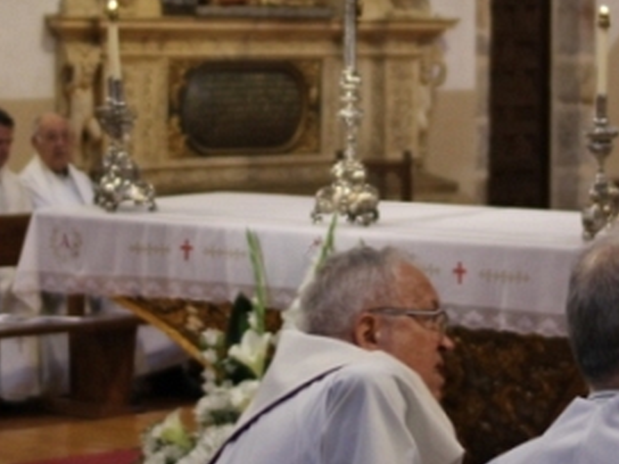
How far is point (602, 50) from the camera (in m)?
6.904
